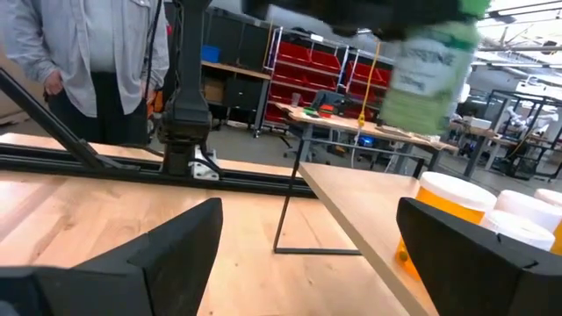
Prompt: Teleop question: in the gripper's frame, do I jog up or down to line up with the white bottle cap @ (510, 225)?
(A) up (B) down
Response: (B)

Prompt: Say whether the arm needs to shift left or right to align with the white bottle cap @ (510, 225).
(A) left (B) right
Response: (B)

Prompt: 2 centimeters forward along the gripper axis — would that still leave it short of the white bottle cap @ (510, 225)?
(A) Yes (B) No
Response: (A)

